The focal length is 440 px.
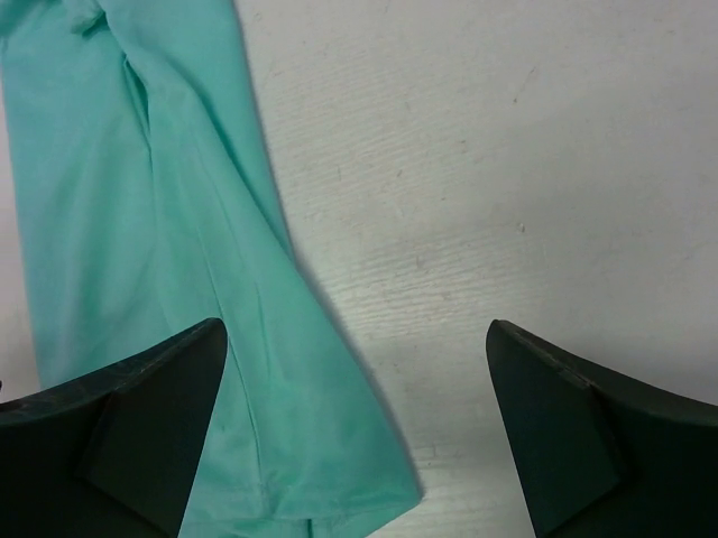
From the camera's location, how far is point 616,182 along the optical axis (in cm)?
20.9

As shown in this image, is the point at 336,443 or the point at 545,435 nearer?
the point at 545,435

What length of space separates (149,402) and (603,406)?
0.091m

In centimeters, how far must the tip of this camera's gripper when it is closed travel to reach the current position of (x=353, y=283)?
9.5

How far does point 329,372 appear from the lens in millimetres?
238

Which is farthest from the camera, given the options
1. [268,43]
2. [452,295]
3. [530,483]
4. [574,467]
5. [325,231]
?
[268,43]

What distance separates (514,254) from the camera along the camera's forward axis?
219 mm

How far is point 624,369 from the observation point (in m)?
0.197

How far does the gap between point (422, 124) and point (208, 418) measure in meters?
0.186

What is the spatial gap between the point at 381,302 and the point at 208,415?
0.122m

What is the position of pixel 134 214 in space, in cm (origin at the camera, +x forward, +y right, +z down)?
(29.9, -15.2, -3.6)

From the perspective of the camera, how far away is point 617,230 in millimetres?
206

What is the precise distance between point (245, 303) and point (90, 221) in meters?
0.144

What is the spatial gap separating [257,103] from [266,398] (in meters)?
0.182

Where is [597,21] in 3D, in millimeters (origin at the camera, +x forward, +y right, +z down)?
(222, 123, -125)

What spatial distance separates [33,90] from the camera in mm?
354

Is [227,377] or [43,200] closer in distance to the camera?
[227,377]

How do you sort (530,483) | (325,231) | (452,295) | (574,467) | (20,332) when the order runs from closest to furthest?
(574,467)
(530,483)
(452,295)
(325,231)
(20,332)

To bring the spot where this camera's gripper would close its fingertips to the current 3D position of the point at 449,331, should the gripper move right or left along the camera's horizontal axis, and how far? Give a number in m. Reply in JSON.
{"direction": "right", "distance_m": 0.050}

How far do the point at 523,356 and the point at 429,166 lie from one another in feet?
0.486

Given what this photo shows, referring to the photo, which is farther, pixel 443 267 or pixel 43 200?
pixel 43 200

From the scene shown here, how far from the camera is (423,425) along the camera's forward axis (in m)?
0.221

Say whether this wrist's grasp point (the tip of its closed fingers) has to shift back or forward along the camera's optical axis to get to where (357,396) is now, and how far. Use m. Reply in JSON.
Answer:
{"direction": "forward", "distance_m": 0.082}

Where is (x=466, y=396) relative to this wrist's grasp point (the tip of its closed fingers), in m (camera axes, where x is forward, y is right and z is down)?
(0.067, 0.057, 0.045)

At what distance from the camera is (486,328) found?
218mm

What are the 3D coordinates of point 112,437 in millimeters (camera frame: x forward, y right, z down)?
(82, -46, 32)

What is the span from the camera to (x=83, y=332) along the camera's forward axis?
0.298m
